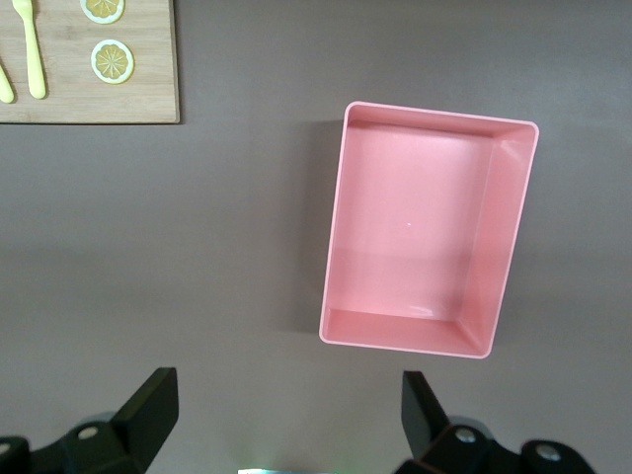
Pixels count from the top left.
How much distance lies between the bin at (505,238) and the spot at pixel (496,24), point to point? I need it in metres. 0.305 m
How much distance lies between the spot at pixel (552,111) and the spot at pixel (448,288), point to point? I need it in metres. 0.307 m
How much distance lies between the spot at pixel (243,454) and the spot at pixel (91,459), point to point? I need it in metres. 0.688 m
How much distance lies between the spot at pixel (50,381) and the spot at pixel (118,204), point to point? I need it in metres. 0.346 m
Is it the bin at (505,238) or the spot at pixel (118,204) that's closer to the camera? the bin at (505,238)
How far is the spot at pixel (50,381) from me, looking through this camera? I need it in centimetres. 66.2 cm
